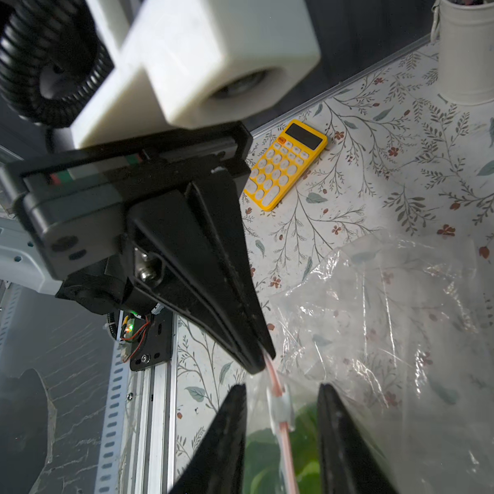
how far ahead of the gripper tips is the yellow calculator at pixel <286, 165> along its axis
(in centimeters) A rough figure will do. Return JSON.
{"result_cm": 37}
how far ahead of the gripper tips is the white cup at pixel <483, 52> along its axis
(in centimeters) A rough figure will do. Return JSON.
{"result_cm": 28}
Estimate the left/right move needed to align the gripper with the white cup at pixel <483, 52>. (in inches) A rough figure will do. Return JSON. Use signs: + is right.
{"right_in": 8}
